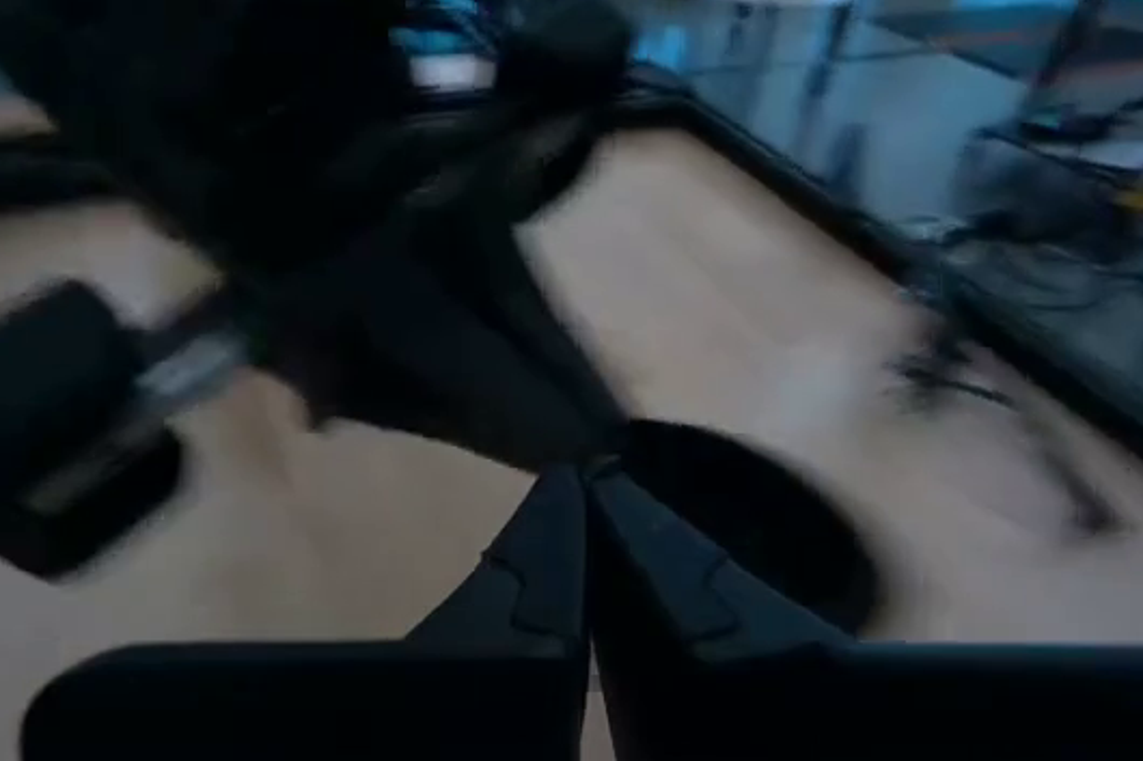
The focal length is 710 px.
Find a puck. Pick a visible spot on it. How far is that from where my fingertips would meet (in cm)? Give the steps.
Where the fingertips would meet: at (581, 495), depth ≈ 10.9 cm
Puck: at (747, 533), depth ≈ 13.1 cm
Forward = object depth - fingertip depth = 13.1 - 10.9 = 2.2 cm
Right of the fingertips ≈ 3.3 cm
Down from the fingertips ≈ 1.1 cm
Distance = √(forward² + right² + down²) = √(2.2² + 3.3² + 1.1²) = 4.1 cm
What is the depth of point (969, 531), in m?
0.273
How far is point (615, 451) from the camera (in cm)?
14.6
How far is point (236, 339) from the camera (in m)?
0.149
